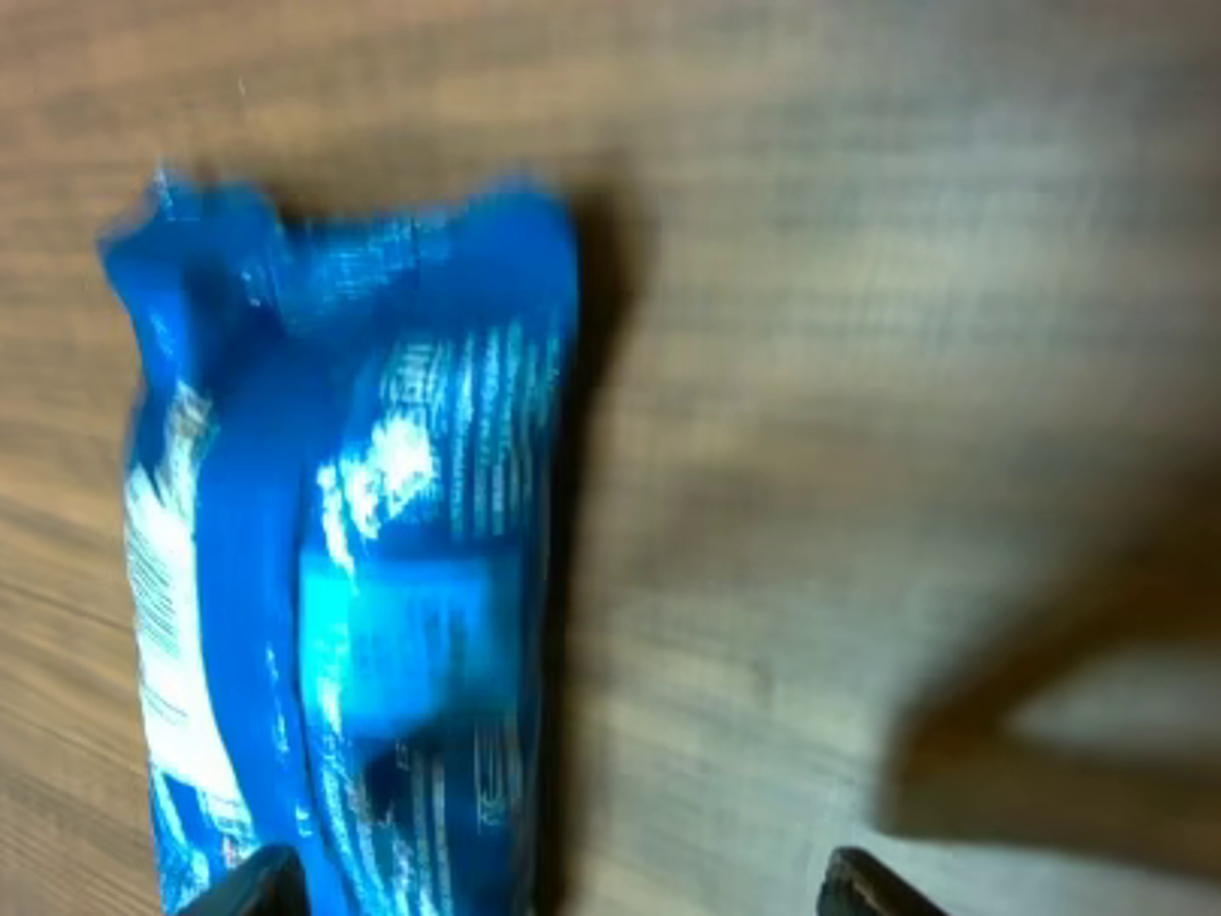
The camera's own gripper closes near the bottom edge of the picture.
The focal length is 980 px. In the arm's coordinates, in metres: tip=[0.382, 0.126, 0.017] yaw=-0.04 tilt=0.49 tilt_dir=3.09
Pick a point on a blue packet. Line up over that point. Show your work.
Blue packet: pixel (355, 343)
Where the gripper would land: (654, 764)
Offset right in the picture: about -0.027 m
Offset up in the picture: about 0.050 m
Picture right, in the arm's axes = (cos(yaw), sin(yaw)) = (cos(-0.04), sin(-0.04)) = (0.999, -0.040)
Picture up, in the arm's axes = (-sin(yaw), cos(yaw)) = (0.040, 0.999)
Move = offset right * picture right + offset up * picture up = -0.027 * (0.999, -0.040) + 0.050 * (0.040, 0.999) = (-0.025, 0.051) m
Target = tip + move = (0.382, 0.126) + (-0.025, 0.051) = (0.357, 0.177) m
Length of the move = sqrt((-0.025)^2 + 0.051^2) = 0.057 m
Lined up before the move (within 0.02 m)? 0.057 >= 0.02, so no
